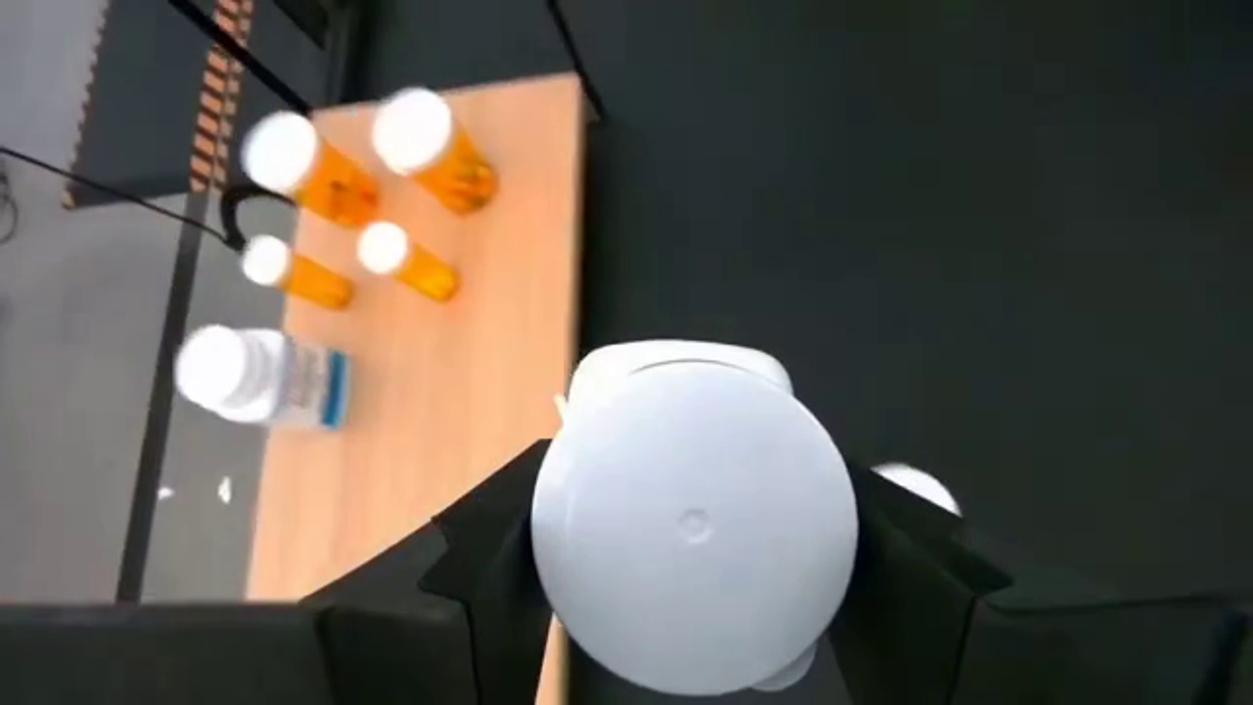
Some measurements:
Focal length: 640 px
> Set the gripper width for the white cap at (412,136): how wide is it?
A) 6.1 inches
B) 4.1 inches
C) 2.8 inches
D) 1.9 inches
D
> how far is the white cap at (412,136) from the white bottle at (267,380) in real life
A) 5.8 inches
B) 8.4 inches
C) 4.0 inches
A
